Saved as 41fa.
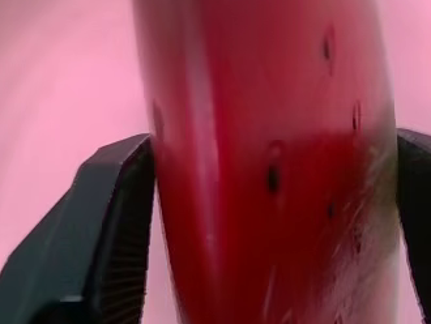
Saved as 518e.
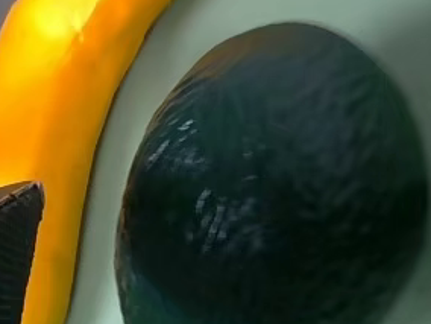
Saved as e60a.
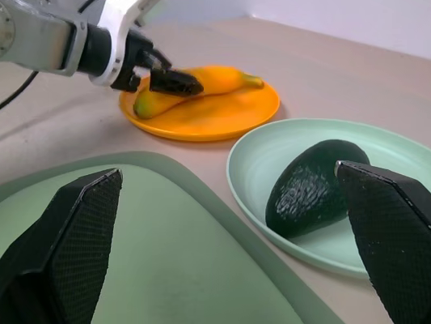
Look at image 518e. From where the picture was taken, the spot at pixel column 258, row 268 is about 95 mm away.
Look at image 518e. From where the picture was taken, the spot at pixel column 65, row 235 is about 171 mm away.
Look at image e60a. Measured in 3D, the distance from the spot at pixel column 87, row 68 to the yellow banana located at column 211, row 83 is 165 mm.
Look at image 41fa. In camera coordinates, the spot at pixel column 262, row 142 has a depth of 72 mm.
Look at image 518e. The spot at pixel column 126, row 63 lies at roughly 174 mm from the camera.
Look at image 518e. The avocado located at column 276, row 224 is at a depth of 93 mm.
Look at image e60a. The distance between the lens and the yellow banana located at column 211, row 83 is 417 mm.
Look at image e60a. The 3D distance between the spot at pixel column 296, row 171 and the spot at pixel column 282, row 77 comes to 317 mm.
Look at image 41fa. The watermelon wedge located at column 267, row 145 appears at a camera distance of 73 mm.
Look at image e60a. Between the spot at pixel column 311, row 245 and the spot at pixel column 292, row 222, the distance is 22 mm.
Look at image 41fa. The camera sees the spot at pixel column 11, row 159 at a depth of 142 mm.
